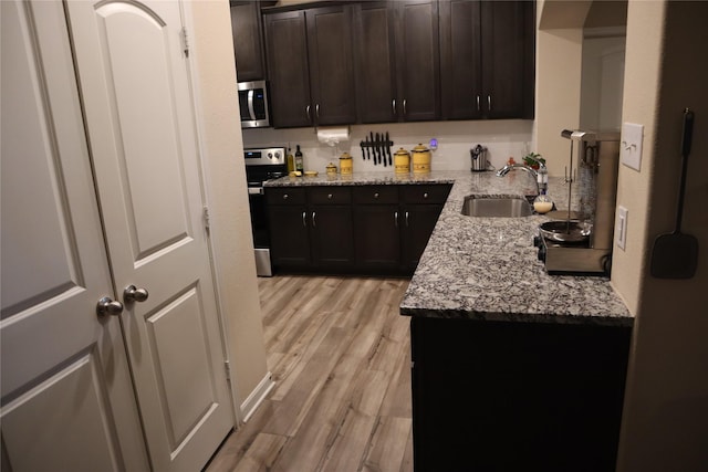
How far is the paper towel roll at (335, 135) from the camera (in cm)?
471.5
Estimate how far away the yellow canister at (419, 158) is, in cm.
457.0
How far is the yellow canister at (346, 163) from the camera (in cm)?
478.9
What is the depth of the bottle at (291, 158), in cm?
494.5
